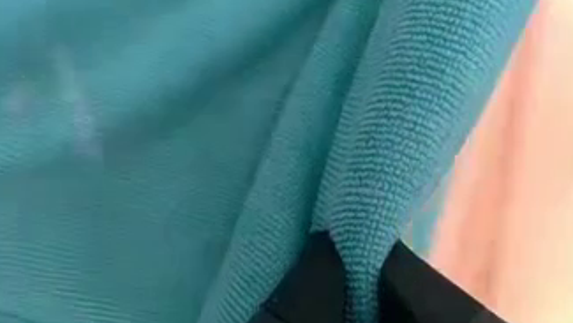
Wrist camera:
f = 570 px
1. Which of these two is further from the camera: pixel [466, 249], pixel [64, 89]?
pixel [466, 249]
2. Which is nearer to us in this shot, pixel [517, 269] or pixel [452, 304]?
pixel [452, 304]
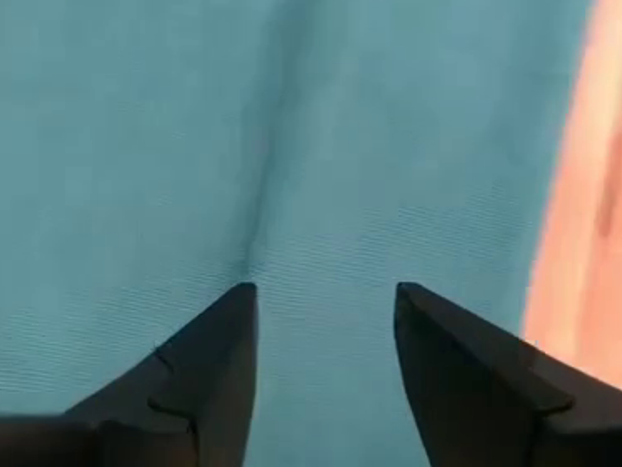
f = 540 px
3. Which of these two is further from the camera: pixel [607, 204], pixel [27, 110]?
pixel [607, 204]
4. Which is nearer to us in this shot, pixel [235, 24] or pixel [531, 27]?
pixel [235, 24]
